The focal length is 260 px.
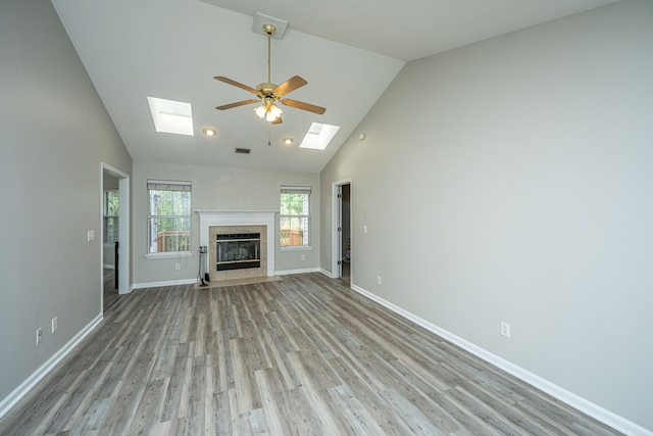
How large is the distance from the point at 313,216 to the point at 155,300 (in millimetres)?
3555

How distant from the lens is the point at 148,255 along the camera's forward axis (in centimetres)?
498

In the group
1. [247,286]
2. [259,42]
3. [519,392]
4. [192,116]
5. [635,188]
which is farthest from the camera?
[247,286]

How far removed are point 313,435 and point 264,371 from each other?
0.84 metres

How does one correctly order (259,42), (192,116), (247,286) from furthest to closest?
1. (247,286)
2. (192,116)
3. (259,42)

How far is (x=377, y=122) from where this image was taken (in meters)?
4.21

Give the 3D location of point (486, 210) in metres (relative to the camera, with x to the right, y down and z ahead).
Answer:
(1.59, -0.07, 2.58)

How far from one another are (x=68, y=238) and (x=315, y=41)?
136 inches

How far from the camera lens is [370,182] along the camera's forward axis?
4.39 m

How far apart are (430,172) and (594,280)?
1.79m

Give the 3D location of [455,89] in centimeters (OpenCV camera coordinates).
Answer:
(142, -141, 286)

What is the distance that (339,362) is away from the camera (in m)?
2.49

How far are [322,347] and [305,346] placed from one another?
188 mm

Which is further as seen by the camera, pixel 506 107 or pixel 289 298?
pixel 289 298

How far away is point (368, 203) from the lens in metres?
4.44

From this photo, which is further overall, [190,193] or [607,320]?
[190,193]

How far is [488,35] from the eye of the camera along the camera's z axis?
2.47 meters

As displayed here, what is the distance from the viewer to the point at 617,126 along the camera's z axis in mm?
1777

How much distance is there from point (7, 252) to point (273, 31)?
297cm

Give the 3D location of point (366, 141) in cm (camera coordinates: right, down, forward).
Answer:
(70, -132, 450)

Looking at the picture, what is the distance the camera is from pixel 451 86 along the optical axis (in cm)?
291

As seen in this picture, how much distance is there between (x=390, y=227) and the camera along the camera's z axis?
391 cm

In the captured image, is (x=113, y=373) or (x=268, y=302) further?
(x=268, y=302)
